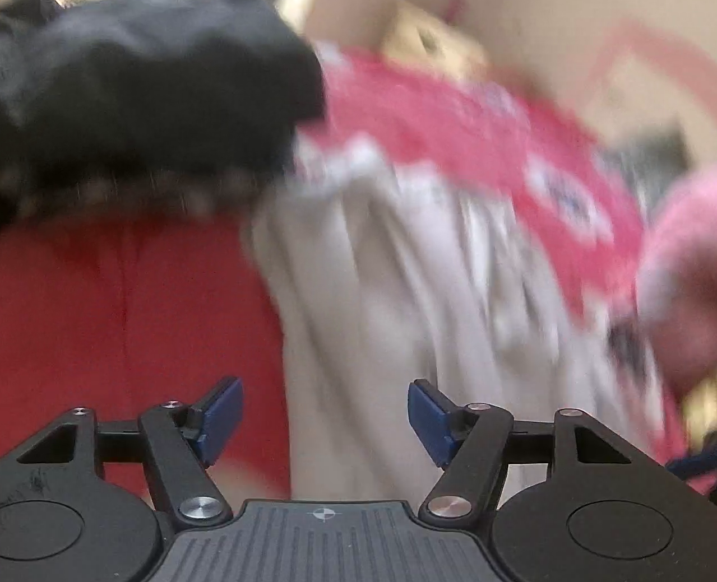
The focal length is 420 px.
estimated depth of the cream nightstand at (431, 43): 1443 millimeters.
camera-to-pale white garment at (414, 278) distance: 428 millimeters.
depth of the spot at pixel (422, 227): 468 millimeters.
the red bed cover at (61, 323)-the spot at pixel (596, 60) closer to camera: The red bed cover at (61, 323).
the spot at pixel (300, 79) minus the spot at pixel (325, 451) depth: 57 millimeters.
distance from camera to the spot at pixel (283, 483): 254 millimeters.
direct distance the pale white garment at (414, 278)–the red bed cover at (61, 323): 325 millimeters.
estimated depth of the spot at pixel (29, 124): 207 millimeters.
